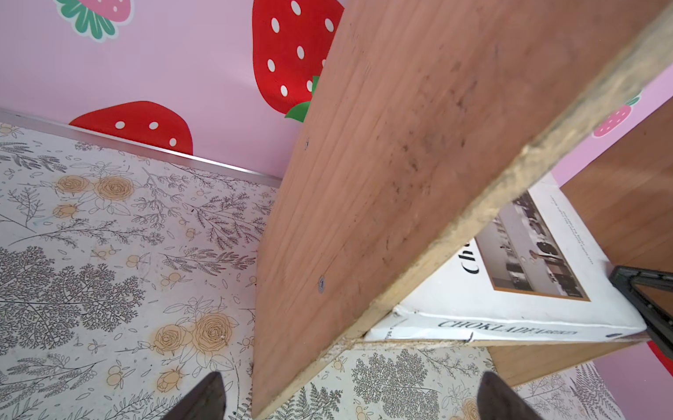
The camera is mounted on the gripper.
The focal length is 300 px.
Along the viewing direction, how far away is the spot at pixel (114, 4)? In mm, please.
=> 356 mm
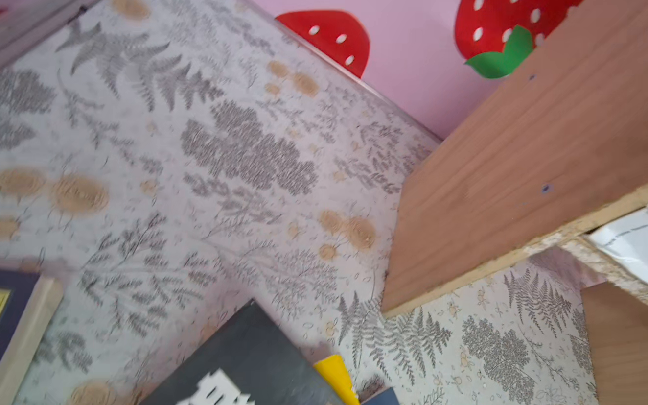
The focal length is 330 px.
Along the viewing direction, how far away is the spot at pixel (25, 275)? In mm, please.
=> 239 mm
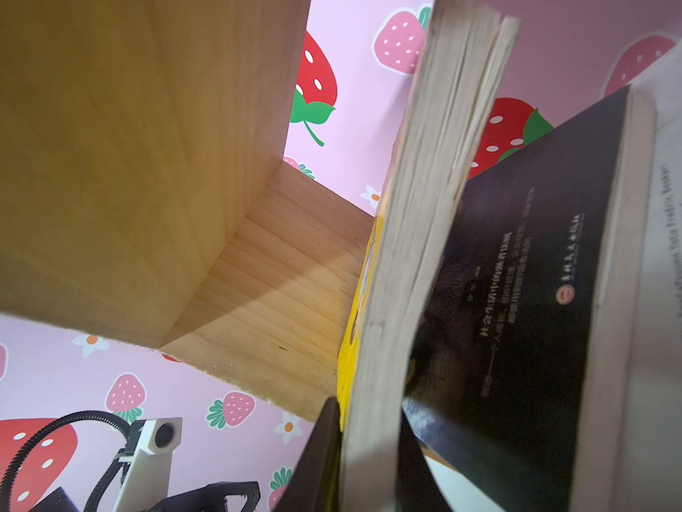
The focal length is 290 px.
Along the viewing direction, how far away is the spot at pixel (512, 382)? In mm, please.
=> 99 mm
